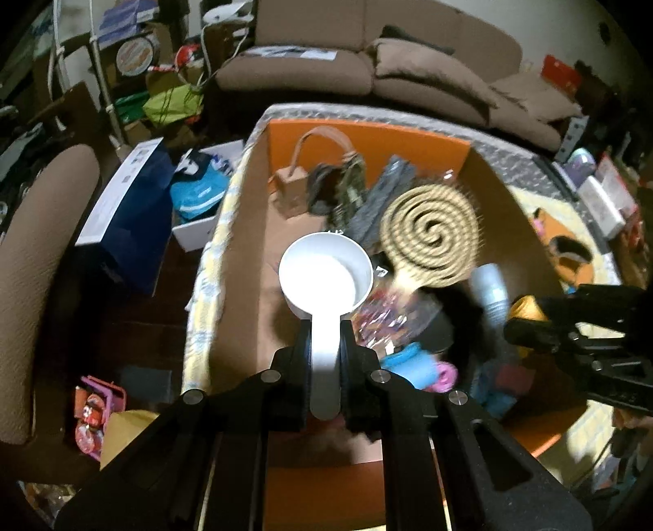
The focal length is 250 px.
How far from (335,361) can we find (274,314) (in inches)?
4.11

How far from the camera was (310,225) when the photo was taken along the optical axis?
257mm

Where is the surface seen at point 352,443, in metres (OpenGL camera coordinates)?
(0.021, -0.131, -0.149)

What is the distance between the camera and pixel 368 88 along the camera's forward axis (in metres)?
0.772

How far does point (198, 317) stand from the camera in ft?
0.353

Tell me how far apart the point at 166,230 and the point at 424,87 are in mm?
1038

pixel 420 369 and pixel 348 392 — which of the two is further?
pixel 420 369

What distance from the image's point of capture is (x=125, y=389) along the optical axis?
43.8 centimetres

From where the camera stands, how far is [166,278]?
62.0 cm

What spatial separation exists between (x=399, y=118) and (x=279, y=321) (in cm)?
46.9

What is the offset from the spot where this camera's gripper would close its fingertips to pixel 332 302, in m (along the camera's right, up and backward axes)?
(0.004, 0.014, -0.002)

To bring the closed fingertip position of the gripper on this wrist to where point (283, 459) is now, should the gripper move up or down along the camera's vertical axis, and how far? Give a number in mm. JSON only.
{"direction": "down", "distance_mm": 105}

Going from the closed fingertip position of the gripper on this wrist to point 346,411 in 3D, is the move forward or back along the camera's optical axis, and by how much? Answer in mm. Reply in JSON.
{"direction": "back", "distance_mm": 60}

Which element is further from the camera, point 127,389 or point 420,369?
point 127,389

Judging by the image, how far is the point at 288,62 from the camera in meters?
0.699

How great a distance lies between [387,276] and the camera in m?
0.188

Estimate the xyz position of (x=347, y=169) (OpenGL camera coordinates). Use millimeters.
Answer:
(19, 79, -202)

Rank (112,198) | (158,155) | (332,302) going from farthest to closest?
(158,155) → (112,198) → (332,302)

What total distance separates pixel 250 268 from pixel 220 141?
1080 mm

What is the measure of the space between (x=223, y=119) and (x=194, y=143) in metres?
0.209

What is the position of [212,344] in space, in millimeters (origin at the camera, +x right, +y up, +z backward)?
(-48, -35, -97)

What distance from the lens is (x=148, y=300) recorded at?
577 millimetres

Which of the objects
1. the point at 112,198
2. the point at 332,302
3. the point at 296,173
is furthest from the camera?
the point at 112,198

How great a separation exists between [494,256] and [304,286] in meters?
0.207

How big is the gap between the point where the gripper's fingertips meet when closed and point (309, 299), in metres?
0.018

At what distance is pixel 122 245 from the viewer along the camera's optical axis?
1.475 feet
